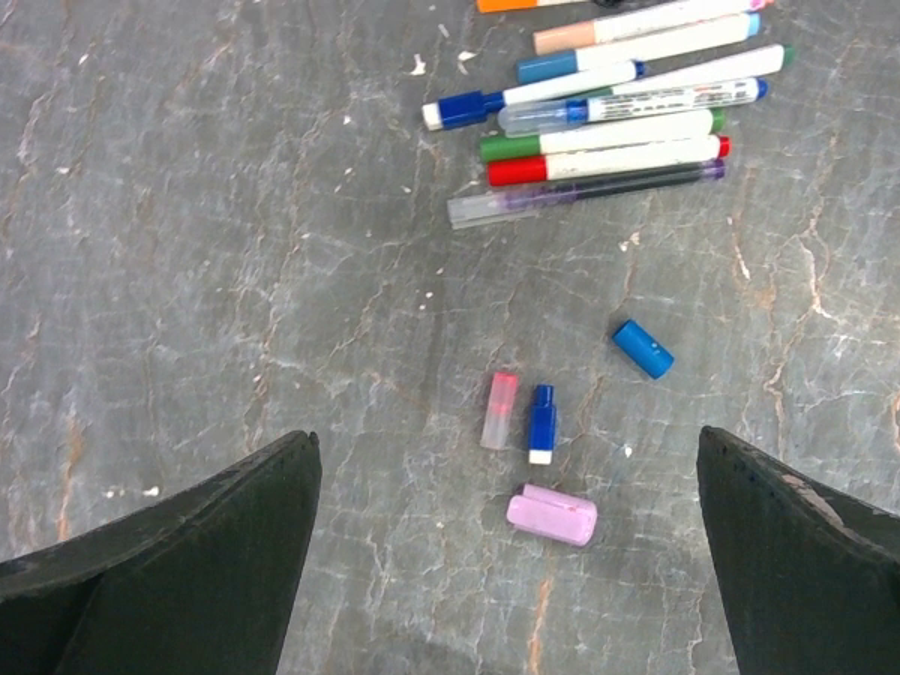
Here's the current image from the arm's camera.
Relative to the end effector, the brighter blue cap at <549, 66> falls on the right.
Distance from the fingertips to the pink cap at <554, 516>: one hundred eighty-seven millimetres.
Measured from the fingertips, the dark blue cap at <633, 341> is one hundred eighty-seven millimetres away.
